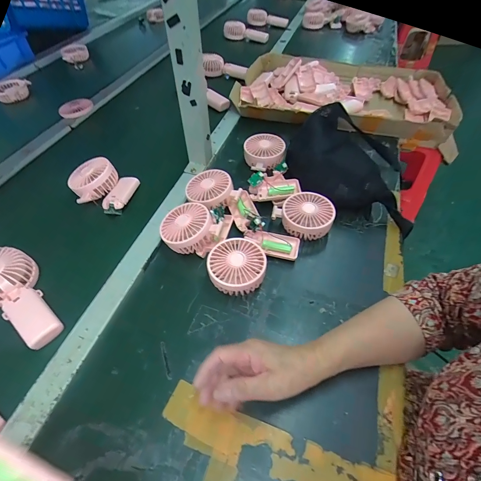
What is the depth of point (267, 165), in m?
0.551
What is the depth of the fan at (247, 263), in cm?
44.6
